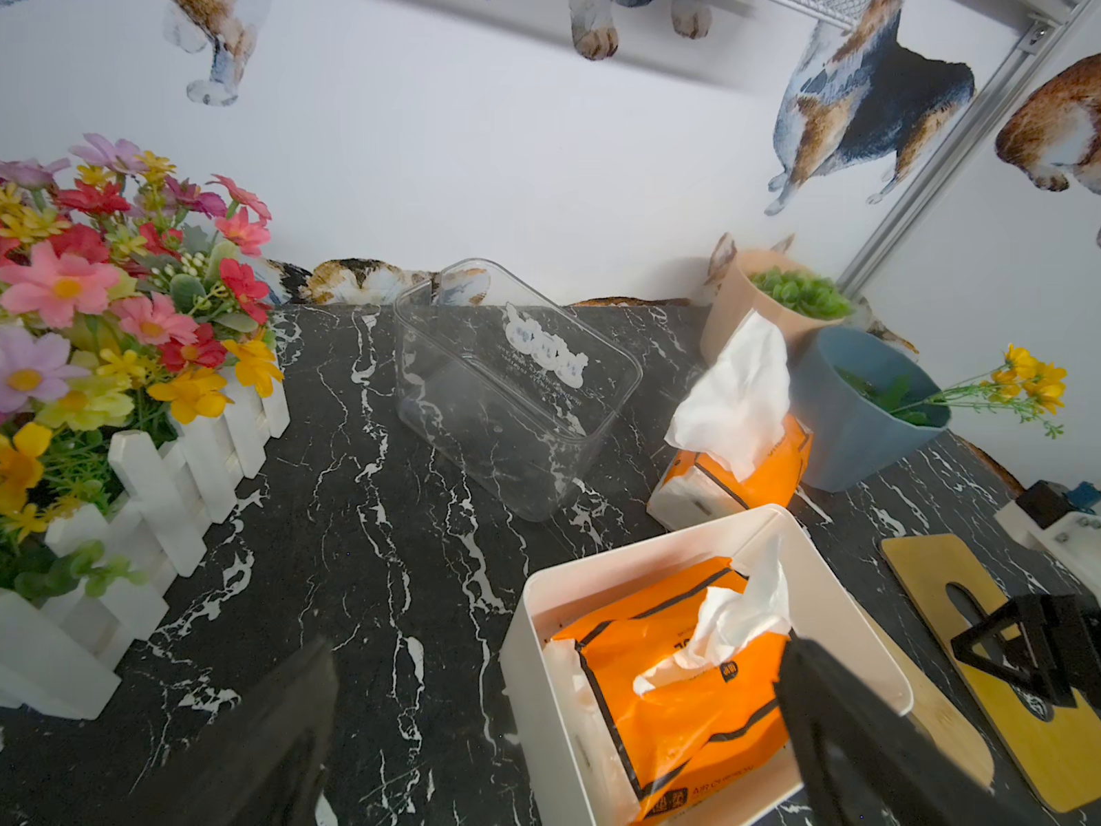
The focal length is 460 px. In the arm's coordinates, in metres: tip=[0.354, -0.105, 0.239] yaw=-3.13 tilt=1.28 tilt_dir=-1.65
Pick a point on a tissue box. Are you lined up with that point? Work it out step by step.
Tissue box: at (572, 589)
Spot straight below the gripper: (446, 816)
Error right in the picture ≈ 0.050 m
Error up in the picture ≈ 0.091 m
Picture right, in the arm's axes = (cos(yaw), sin(yaw)) = (cos(-3.13), sin(-3.13)) = (-1.000, -0.012)
Picture up, in the arm's axes = (-sin(yaw), cos(yaw)) = (0.012, -1.000)
Move = error right · picture right + error up · picture up = 0.050 · (-1.000, -0.012) + 0.091 · (0.012, -1.000) = (-0.049, -0.092) m
Target = tip + move = (0.354, -0.105) + (-0.049, -0.092) = (0.305, -0.197) m
Length of the move = √((-0.049)² + (-0.092)²) = 0.104 m
Lined up (within 0.02 m)? 0.104 ≥ 0.02, so no
